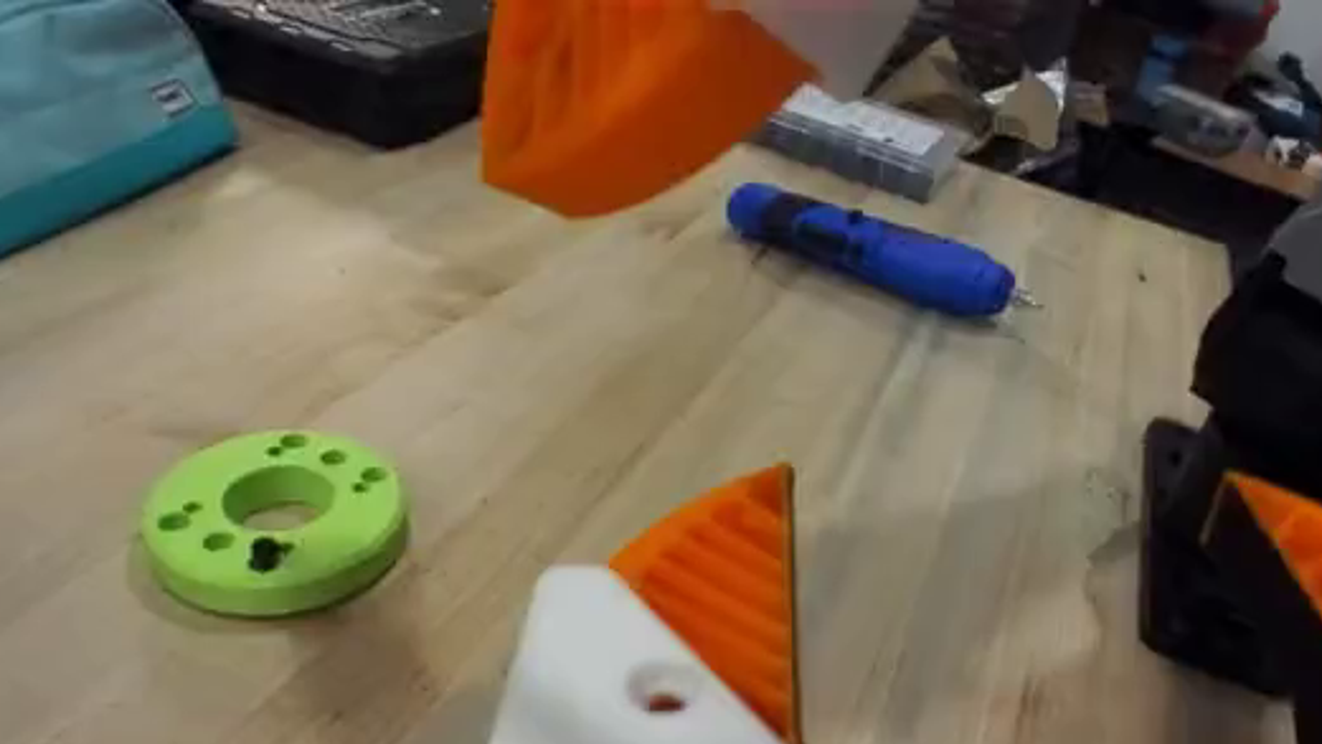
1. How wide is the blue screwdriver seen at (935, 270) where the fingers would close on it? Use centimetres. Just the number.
4.0
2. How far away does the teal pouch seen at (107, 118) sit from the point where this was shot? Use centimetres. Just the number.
51.2
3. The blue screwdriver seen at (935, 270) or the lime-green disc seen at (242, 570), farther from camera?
blue screwdriver
